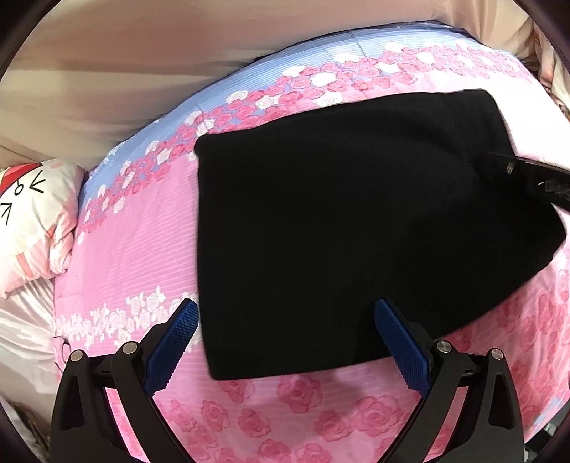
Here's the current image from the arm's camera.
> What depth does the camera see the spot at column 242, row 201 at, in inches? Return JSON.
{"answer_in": 8.3}
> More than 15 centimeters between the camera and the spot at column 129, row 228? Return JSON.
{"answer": true}
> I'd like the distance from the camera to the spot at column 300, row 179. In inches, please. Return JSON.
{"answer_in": 7.5}
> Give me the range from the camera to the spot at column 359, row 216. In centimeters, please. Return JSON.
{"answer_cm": 16.8}
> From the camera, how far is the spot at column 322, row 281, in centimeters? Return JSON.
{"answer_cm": 16.7}
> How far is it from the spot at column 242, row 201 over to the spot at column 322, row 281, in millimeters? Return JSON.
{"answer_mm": 108}
